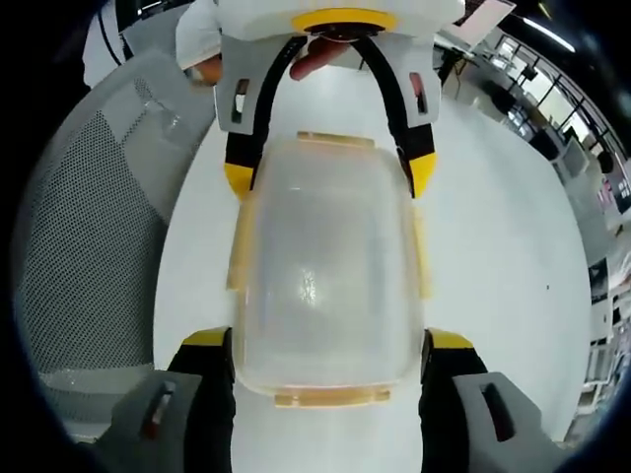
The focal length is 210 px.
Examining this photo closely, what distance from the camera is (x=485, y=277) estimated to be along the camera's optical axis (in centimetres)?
20.4

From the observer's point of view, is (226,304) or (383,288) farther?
(383,288)

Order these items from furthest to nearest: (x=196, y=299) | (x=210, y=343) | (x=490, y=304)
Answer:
(x=490, y=304) > (x=196, y=299) > (x=210, y=343)

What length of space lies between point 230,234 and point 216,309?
0.243ft

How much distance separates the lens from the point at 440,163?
0.26 metres

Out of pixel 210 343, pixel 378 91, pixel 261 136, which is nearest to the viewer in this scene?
pixel 210 343

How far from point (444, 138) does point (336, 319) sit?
34.2 cm

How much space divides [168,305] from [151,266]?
0.220ft

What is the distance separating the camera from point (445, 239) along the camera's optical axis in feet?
0.70

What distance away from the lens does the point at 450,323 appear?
0.18 metres

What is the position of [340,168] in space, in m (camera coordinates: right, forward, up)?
(0.017, 0.202, 0.072)

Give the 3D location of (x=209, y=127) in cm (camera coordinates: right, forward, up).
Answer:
(-17.8, 25.7, 17.5)

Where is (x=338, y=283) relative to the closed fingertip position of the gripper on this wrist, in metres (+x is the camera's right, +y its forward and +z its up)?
(0.002, 0.061, 0.015)

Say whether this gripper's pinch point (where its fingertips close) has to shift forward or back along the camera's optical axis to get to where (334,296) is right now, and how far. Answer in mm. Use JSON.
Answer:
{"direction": "forward", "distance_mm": 57}

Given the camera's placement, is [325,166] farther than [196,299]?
Yes

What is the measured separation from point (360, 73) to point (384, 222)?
0.39 meters

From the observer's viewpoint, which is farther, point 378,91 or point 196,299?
point 378,91

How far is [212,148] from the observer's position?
228 mm

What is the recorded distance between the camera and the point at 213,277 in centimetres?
17.2

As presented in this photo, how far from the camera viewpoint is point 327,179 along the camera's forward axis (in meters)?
0.21

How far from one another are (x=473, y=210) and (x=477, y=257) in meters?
0.07

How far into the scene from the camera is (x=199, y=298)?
0.536 ft

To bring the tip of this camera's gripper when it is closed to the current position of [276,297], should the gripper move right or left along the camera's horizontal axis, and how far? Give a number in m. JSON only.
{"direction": "left", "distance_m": 0.054}

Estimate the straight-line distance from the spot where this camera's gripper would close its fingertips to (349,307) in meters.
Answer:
0.06

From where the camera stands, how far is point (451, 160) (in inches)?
10.74

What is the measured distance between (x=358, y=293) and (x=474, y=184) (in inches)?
10.26

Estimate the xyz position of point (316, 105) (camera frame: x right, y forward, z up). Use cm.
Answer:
(-1.1, 27.9, 20.9)
